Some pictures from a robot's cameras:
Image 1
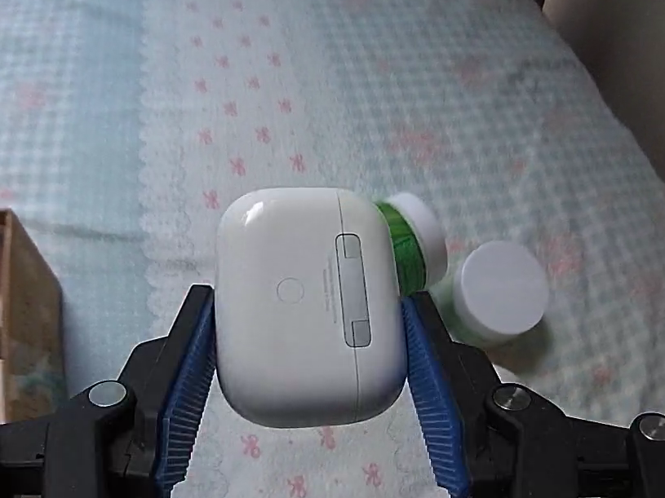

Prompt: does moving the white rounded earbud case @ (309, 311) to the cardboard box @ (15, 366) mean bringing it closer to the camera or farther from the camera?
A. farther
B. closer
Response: A

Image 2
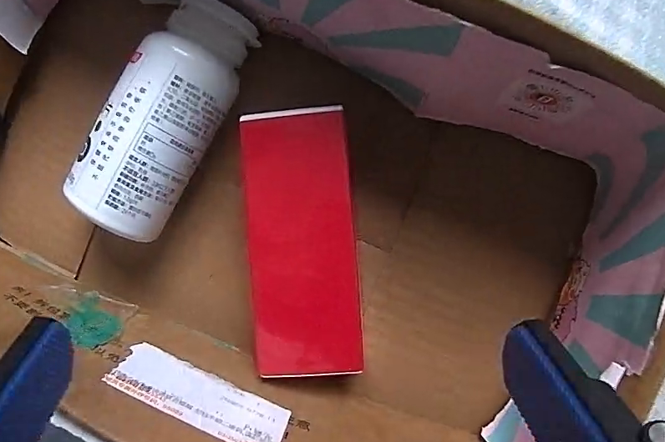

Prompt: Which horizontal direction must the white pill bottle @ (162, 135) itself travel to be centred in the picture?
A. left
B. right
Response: B

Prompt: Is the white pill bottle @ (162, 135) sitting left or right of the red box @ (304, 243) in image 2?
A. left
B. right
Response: A

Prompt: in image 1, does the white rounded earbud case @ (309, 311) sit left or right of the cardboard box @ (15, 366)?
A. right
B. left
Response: A

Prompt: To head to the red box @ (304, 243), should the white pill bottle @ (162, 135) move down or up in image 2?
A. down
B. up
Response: A

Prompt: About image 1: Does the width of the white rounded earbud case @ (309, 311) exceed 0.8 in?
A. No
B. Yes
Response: B

